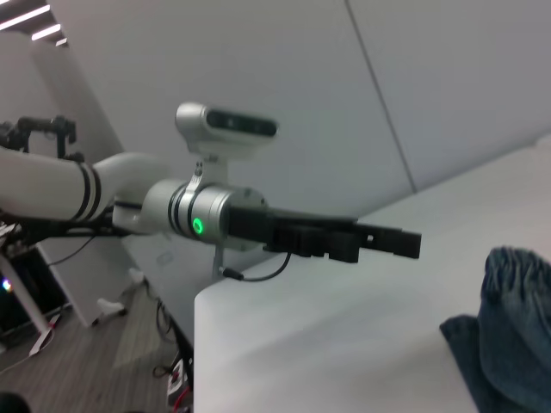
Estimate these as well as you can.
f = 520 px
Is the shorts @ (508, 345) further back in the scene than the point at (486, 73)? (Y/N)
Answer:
N
